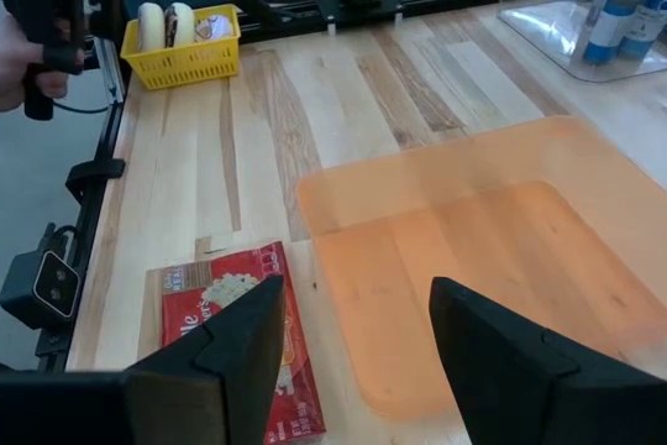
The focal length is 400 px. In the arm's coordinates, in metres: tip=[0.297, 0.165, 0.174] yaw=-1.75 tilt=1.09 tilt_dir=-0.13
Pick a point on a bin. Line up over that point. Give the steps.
Bin: at (507, 272)
Spot straight below the gripper: below the picture
Gap right in the picture ≈ 0.125 m
Gap up in the picture ≈ 0.129 m
Picture right, in the arm's axes = (cos(yaw), sin(yaw)) = (cos(-1.75), sin(-1.75)) = (-0.178, -0.984)
Picture up, in the arm's axes = (-sin(yaw), cos(yaw)) = (0.984, -0.178)
Move = gap right × picture right + gap up × picture up = 0.125 × (-0.178, -0.984) + 0.129 × (0.984, -0.178) = (0.105, -0.146) m
Goal = tip + move = (0.297, 0.165) + (0.105, -0.146) = (0.402, 0.019) m
Distance to move = √(0.105² + (-0.146)²) = 0.180 m
Already lined up (within 0.02 m)? 0.180 ≥ 0.02, so no
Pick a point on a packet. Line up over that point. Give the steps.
Packet: at (299, 396)
Spot straight below the gripper: below the picture
Gap right in the picture ≈ -0.041 m
Gap up in the picture ≈ 0.031 m
Picture right, in the arm's axes = (cos(yaw), sin(yaw)) = (cos(-1.75), sin(-1.75)) = (-0.178, -0.984)
Picture up, in the arm's axes = (-sin(yaw), cos(yaw)) = (0.984, -0.178)
Move = gap right × picture right + gap up × picture up = -0.041 × (-0.178, -0.984) + 0.031 × (0.984, -0.178) = (0.038, 0.035) m
Goal = tip + move = (0.297, 0.165) + (0.038, 0.035) = (0.335, 0.200) m
Distance to move = √(0.038² + 0.035²) = 0.052 m
Already lined up (within 0.02 m)? 0.052 ≥ 0.02, so no
